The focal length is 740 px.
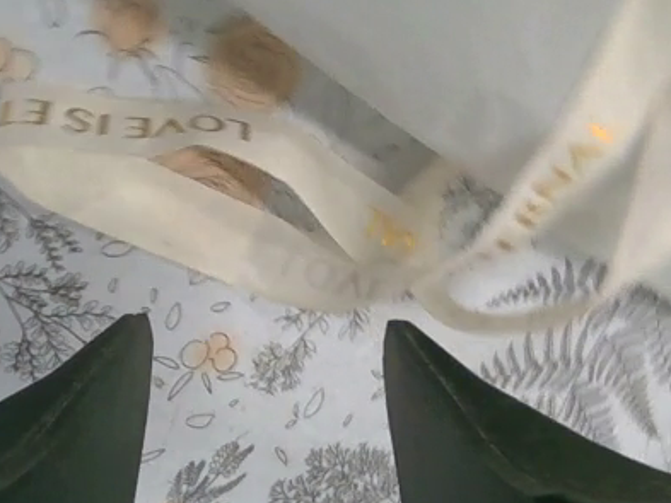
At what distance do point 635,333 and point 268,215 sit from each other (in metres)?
0.152

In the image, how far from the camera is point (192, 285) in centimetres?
22.7

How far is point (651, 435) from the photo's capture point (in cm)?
30.1

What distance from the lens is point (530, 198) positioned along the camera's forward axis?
0.643 feet

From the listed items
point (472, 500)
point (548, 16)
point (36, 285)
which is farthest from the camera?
point (36, 285)

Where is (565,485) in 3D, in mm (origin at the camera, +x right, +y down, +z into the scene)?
(22, 22, 72)

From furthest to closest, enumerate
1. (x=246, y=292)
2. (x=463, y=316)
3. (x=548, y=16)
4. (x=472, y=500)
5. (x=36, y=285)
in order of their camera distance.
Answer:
1. (x=463, y=316)
2. (x=246, y=292)
3. (x=36, y=285)
4. (x=548, y=16)
5. (x=472, y=500)

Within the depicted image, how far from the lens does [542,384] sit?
27.8 cm

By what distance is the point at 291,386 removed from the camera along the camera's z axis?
24.5cm

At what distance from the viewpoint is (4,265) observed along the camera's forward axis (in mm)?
207

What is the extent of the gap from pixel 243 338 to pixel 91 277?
0.052 meters

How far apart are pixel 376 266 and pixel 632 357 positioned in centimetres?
12.0

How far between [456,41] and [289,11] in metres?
0.041

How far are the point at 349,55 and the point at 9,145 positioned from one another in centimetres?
10.0

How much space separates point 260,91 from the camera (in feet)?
0.727

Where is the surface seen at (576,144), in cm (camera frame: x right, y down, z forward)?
(6.1, -2.7, 19.0)

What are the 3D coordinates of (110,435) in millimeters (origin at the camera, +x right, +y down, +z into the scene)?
(-35, 28, 111)

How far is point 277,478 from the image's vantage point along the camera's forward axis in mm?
250

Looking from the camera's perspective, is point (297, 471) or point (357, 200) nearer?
point (357, 200)

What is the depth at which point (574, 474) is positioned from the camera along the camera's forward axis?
0.252ft

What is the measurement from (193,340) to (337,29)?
108 mm

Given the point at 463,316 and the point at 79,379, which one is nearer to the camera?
the point at 79,379
